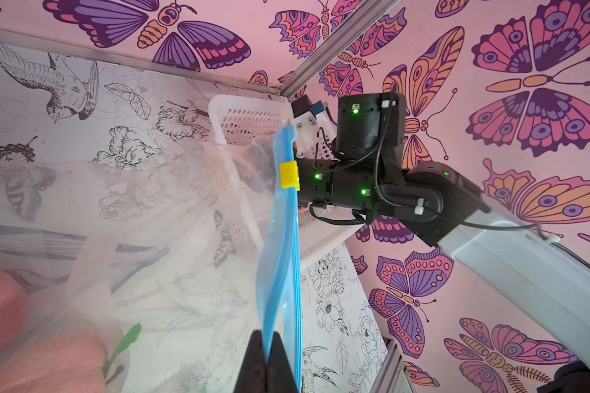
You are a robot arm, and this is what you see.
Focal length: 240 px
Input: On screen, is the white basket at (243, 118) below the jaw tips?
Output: no
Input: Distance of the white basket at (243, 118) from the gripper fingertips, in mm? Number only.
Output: 367
